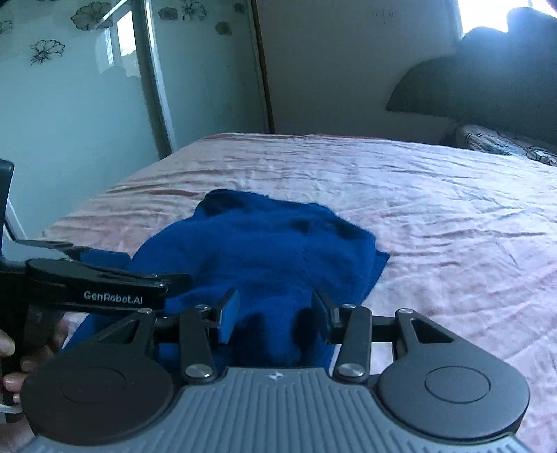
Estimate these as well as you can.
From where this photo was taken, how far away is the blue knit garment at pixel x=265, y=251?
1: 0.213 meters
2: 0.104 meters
1
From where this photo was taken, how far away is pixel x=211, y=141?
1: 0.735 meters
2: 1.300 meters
1
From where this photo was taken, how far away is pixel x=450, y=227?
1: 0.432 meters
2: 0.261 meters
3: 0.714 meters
2
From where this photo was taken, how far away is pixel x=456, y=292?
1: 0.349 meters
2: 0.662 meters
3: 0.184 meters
3
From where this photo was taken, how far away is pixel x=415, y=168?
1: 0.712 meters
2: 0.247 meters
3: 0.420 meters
3
